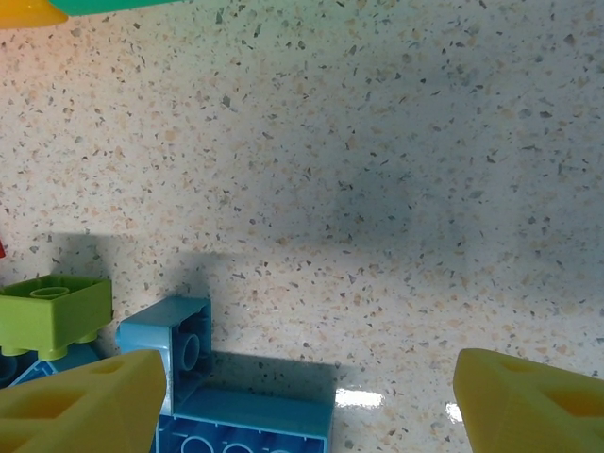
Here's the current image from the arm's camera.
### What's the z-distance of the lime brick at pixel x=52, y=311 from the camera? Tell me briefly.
13.0 cm, roughly.

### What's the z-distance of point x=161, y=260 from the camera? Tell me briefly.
15.4 cm, roughly.

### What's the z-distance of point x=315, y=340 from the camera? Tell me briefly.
14.6 cm, roughly.

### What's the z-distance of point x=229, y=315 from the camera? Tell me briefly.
15.1 cm, roughly.

